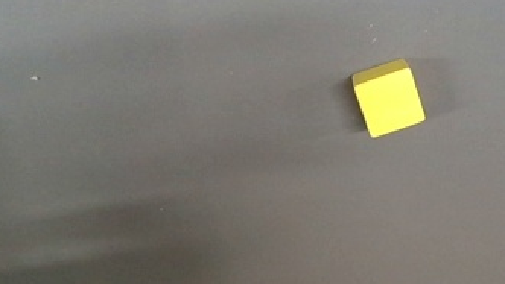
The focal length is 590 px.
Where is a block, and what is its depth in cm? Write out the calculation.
Pixel: (385, 88)
Opposite edges: (378, 65), (399, 129)
Span in the image = √((399 - 378)² + (129 - 65)²) = 67 px
Physical span ≈ 5.9 cm
Depth = focal length · physical span / span in the image = 590 · 5.9 / 67 = 52.0 cm
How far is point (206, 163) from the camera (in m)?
0.567
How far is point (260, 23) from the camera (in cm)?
52.3
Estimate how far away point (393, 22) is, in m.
0.523
